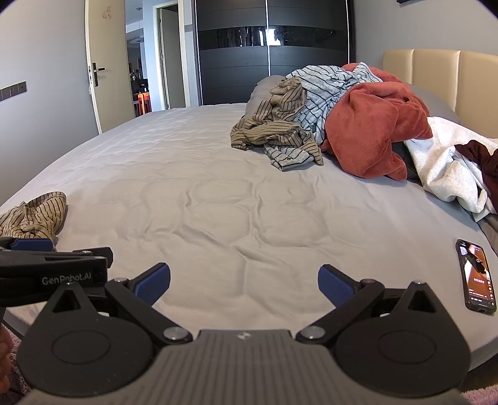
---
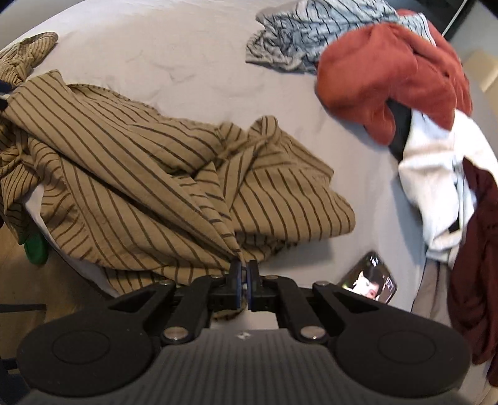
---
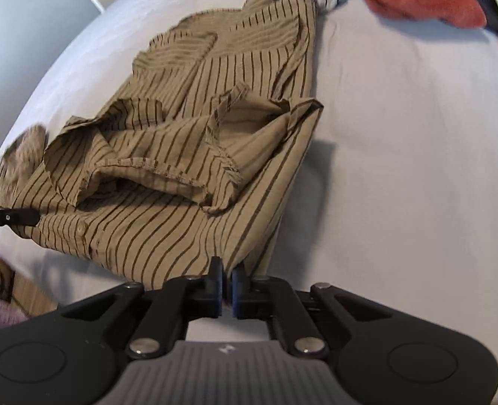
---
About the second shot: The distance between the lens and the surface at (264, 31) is 48.1 cm.
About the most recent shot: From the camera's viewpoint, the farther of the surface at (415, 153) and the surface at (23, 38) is the surface at (23, 38).
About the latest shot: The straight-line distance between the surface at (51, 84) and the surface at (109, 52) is 31.9 cm.
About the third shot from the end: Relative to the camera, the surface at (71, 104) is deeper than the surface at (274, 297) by 122.8 cm.
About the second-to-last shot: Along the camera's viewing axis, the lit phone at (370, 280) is 26.9 cm out.
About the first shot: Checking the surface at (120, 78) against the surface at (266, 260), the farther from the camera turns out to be the surface at (120, 78).
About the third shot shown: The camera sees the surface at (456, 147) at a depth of 21.3 cm.
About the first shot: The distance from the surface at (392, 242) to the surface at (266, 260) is 21.5 cm.
